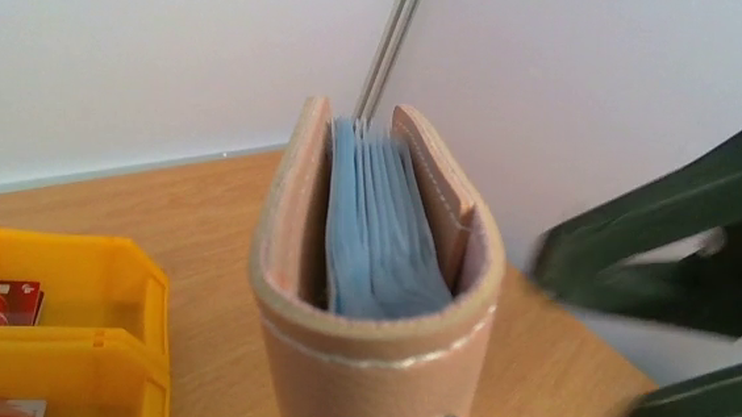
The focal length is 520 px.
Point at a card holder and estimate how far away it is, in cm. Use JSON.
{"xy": [365, 386], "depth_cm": 4.0}
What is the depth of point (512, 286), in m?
0.80
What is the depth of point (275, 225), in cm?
5.1
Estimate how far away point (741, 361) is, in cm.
69.5
